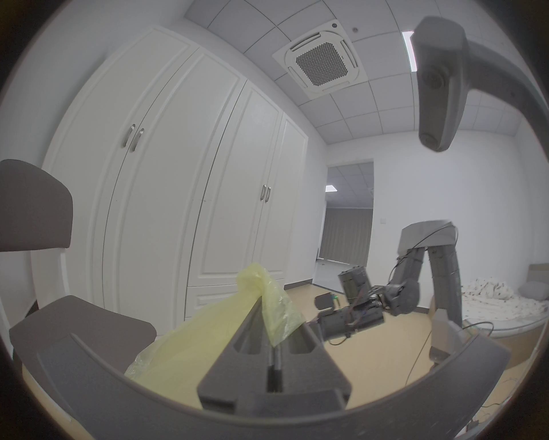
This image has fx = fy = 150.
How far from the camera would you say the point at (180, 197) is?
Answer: Approximately 0.61 m
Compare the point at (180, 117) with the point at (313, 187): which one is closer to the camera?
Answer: The point at (180, 117)
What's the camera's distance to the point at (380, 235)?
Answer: Approximately 2.04 m
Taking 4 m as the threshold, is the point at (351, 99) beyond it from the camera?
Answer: No
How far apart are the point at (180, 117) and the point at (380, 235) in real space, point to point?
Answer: Approximately 2.70 m
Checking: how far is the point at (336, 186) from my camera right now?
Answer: Approximately 5.04 m
